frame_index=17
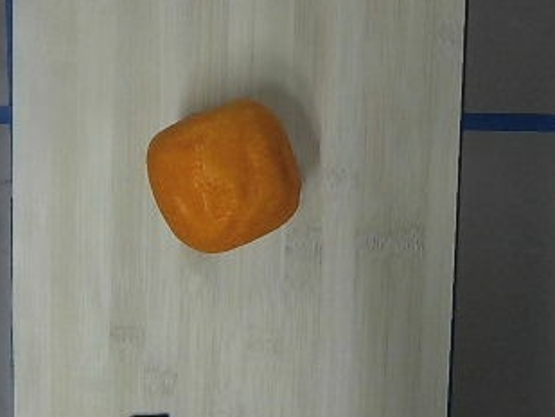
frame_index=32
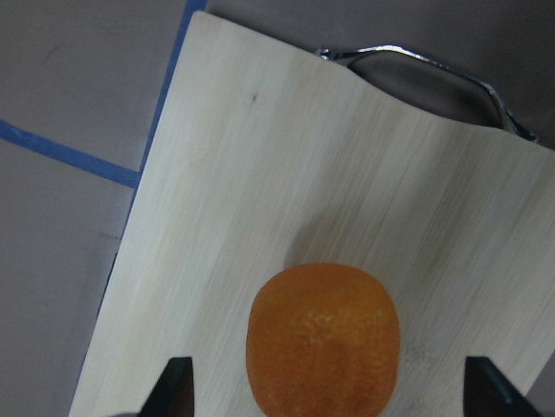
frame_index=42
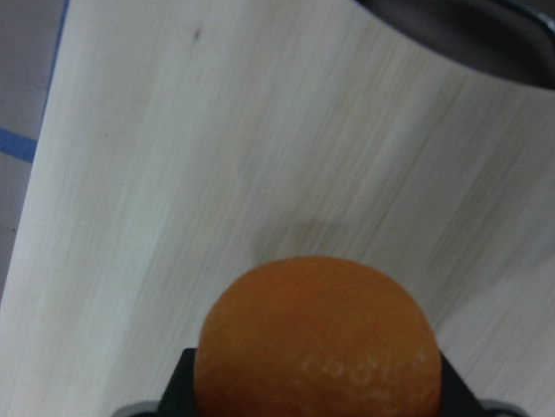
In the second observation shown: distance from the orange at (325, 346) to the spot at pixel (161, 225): 4.7 inches.
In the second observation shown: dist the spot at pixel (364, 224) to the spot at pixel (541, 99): 4.2 inches.
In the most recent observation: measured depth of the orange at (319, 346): 4.5 inches.
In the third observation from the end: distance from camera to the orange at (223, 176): 15.4 inches.
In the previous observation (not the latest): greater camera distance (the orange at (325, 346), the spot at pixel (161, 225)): The spot at pixel (161, 225).
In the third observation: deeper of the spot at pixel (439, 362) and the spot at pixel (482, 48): The spot at pixel (482, 48).
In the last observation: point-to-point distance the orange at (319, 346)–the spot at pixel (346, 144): 3.0 inches.
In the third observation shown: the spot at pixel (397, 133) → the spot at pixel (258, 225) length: 2.4 inches.
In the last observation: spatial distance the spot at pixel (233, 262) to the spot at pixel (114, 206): 2.0 inches.
